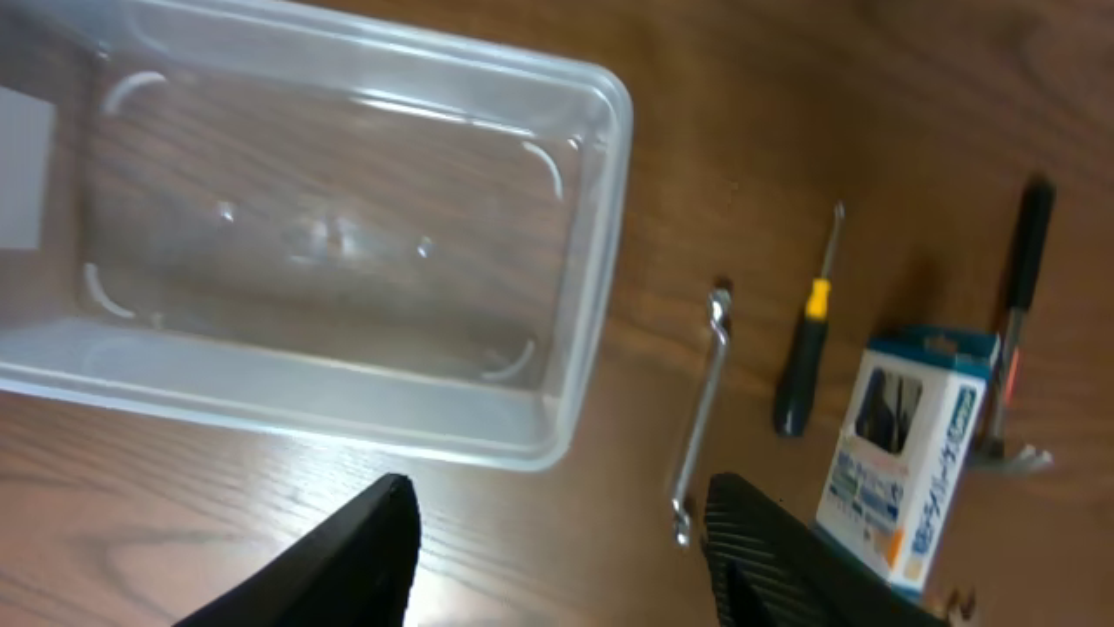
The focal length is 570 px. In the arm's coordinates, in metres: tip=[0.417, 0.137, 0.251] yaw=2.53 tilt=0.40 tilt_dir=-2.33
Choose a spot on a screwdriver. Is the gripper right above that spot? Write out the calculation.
Screwdriver: pixel (794, 392)
Spot straight below the gripper: (528, 351)
Error right in the image ≈ 0.164 m
Error up in the image ≈ -0.023 m
Image right, in the arm's axes = (cos(yaw), sin(yaw)) = (cos(2.53), sin(2.53)) = (-0.819, 0.574)
Image up, in the arm's axes = (-sin(yaw), cos(yaw)) = (-0.574, -0.819)
Move = error right * image right + error up * image up = 0.164 * (-0.819, 0.574) + (-0.023) * (-0.574, -0.819) = (-0.121, 0.113) m
New position = tip + move = (0.417, 0.137) + (-0.121, 0.113) = (0.296, 0.250) m
Length of the move = sqrt((-0.121)^2 + 0.113^2) = 0.166 m
Lined up (within 0.02 m)? 0.166 >= 0.02, so no
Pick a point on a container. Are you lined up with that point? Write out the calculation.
Container: pixel (310, 208)
Spot straight below the gripper: (528, 351)
Error right in the image ≈ -0.134 m
Error up in the image ≈ 0.088 m
Image right, in the arm's axes = (cos(yaw), sin(yaw)) = (cos(2.53), sin(2.53)) = (-0.819, 0.574)
Image up, in the arm's axes = (-sin(yaw), cos(yaw)) = (-0.574, -0.819)
Move = error right * image right + error up * image up = -0.134 * (-0.819, 0.574) + 0.088 * (-0.574, -0.819) = (0.059, -0.149) m
New position = tip + move = (0.417, 0.137) + (0.059, -0.149) = (0.476, -0.012) m
Length of the move = sqrt(0.059^2 + (-0.149)^2) = 0.160 m
Lined up (within 0.02 m)? 0.160 >= 0.02, so no
